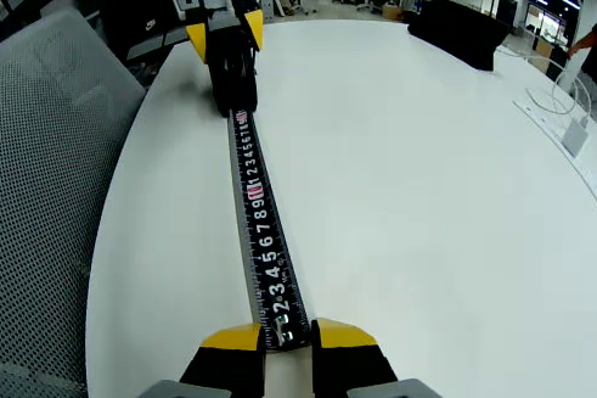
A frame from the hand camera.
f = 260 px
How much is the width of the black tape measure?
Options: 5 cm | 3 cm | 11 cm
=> 3 cm
